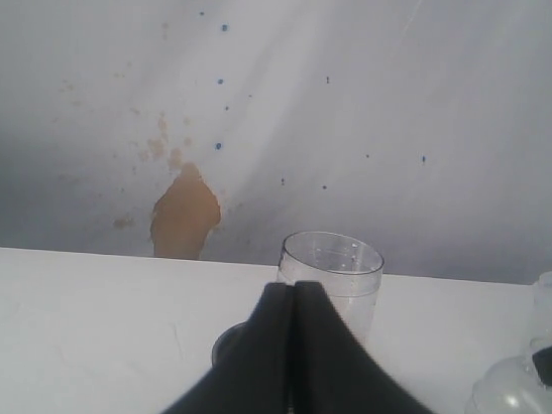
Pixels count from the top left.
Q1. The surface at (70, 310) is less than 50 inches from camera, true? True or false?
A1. true

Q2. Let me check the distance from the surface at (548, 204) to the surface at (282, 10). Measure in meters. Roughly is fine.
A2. 0.55 meters

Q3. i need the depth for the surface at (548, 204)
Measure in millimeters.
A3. 847 millimeters

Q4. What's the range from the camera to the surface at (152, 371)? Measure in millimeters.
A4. 486 millimeters

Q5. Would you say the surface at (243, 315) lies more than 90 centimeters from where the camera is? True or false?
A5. false

